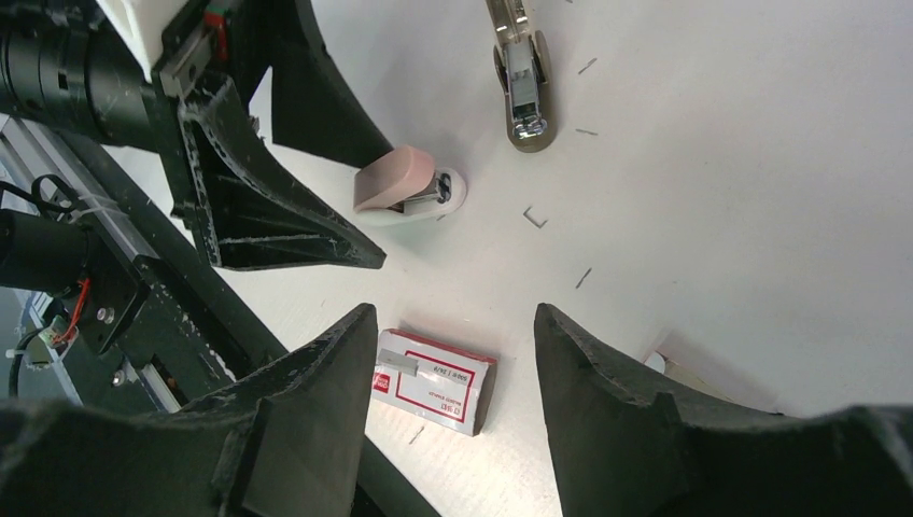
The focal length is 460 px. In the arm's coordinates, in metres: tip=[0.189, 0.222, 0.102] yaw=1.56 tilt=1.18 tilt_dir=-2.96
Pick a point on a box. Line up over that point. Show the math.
Box: at (432, 377)
Spot straight below the gripper: (540, 334)
Gap right in the picture ≈ -0.054 m
Gap up in the picture ≈ -0.021 m
Picture right, in the arm's axes = (cos(yaw), sin(yaw)) = (cos(1.56), sin(1.56)) = (0.011, 1.000)
Picture up, in the arm's axes = (-sin(yaw), cos(yaw)) = (-1.000, 0.011)
Move = gap right · picture right + gap up · picture up = -0.054 · (0.011, 1.000) + (-0.021) · (-1.000, 0.011) = (0.020, -0.054) m
New position = tip + move = (0.189, 0.222) + (0.020, -0.054) = (0.209, 0.168) m
Distance to move = √(0.020² + (-0.054)²) = 0.058 m
Lined up already (within 0.02 m)? 0.058 ≥ 0.02, so no
